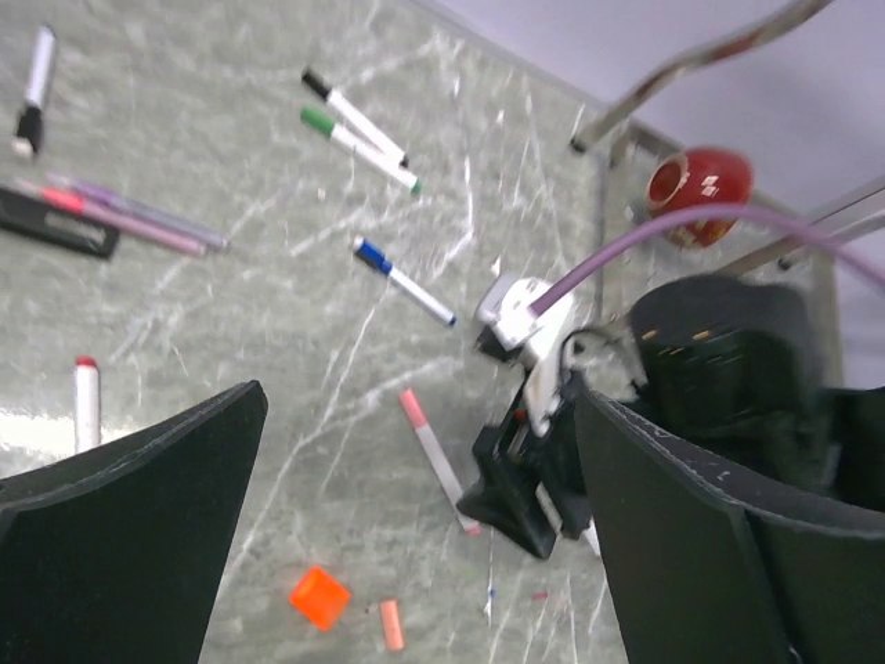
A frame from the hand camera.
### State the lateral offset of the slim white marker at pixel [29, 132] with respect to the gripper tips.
Left by 27.4 cm.

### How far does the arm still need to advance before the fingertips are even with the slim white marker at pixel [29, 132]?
~25.0 cm.

